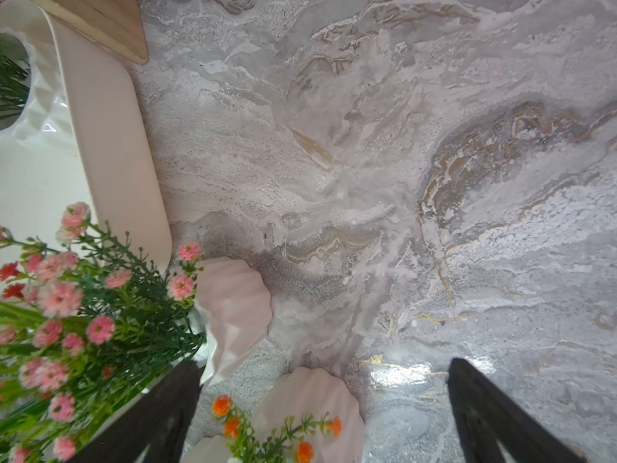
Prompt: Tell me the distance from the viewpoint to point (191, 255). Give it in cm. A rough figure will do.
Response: 13 centimeters

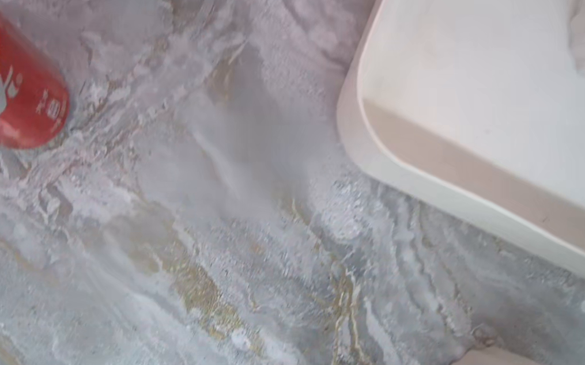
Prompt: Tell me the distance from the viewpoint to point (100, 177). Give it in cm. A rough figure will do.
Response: 28 centimeters

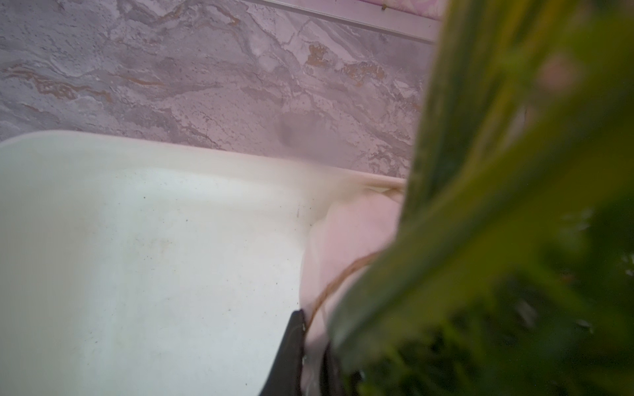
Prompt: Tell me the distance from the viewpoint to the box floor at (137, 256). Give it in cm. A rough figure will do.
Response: 17 centimeters

